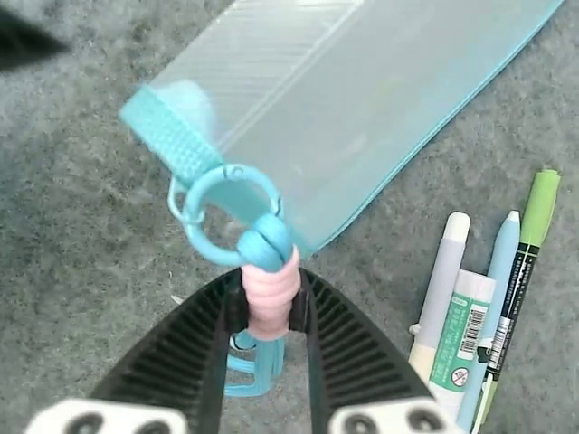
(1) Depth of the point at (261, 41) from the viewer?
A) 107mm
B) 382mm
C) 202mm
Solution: C
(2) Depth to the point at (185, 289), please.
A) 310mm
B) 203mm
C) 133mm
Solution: B
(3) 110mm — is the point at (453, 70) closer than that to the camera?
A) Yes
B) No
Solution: B
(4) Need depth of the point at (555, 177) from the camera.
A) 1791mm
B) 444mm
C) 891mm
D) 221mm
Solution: D
